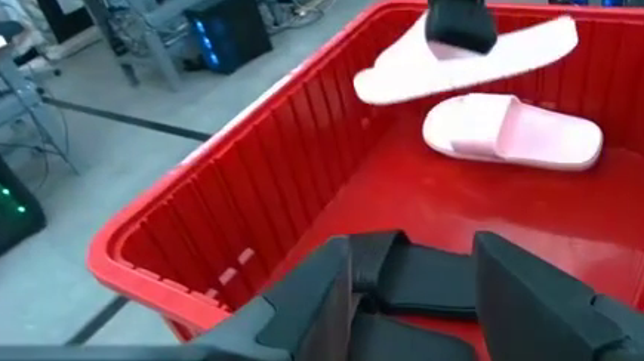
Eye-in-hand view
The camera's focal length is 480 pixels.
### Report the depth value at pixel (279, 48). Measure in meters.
The depth is 4.097m.

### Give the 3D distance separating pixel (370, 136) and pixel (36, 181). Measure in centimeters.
Around 322.2cm.

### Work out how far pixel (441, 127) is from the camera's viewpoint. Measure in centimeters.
Close to 70.2cm.

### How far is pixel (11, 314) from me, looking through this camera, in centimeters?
Pixel (11, 314) sits about 233.4cm away.

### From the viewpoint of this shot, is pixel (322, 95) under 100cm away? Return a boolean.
True

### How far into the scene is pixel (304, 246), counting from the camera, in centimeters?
65.3cm.

